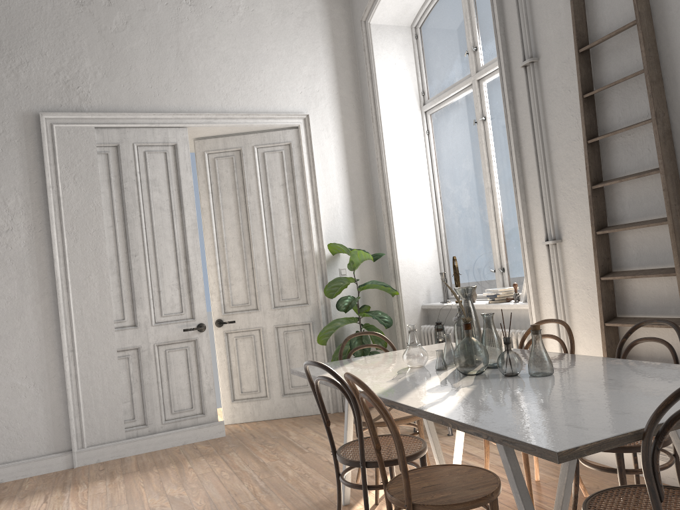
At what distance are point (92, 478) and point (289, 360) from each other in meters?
2.00

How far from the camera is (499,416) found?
1.88 m

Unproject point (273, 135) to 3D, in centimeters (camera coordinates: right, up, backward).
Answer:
(-65, 122, -579)

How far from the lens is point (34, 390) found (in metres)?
4.74

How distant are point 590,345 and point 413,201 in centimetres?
262

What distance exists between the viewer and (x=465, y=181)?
5.40m

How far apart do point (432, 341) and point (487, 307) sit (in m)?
0.79

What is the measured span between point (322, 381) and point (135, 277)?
274 centimetres

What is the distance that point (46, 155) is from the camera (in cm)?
487

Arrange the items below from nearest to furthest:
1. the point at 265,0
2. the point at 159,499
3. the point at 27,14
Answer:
1. the point at 159,499
2. the point at 27,14
3. the point at 265,0

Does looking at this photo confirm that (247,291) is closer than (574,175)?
No

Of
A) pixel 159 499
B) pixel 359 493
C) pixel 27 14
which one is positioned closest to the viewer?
pixel 359 493

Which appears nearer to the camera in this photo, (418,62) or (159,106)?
(159,106)

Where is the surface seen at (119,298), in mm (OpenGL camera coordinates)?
(-1903, -331, -5075)

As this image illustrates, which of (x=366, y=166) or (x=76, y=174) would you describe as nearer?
(x=76, y=174)

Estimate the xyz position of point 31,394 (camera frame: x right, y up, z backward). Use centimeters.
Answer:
(-248, -108, -473)

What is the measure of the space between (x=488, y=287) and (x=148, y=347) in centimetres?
303

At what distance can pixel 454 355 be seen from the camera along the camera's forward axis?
2.64 metres

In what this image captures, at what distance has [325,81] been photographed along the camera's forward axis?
19.4 ft

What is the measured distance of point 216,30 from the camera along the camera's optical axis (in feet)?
18.2

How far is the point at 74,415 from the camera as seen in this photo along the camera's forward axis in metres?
4.82

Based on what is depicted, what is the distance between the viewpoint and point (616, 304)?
3.34 meters

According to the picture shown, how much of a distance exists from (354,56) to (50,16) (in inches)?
111
